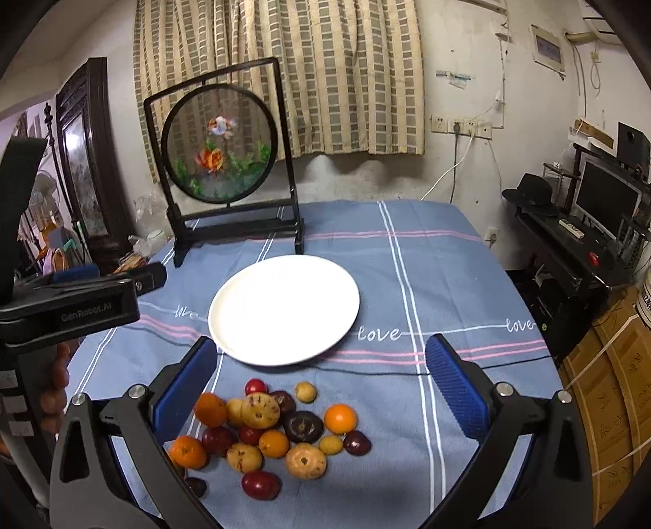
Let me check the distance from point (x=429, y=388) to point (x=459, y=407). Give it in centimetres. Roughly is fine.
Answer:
25 centimetres
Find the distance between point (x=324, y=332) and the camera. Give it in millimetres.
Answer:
380 millimetres
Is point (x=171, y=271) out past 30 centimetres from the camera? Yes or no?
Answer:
yes
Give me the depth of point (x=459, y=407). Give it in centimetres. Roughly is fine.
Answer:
7 centimetres
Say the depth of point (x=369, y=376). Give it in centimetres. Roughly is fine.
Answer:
31 centimetres
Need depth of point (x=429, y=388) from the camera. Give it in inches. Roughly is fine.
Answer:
11 inches
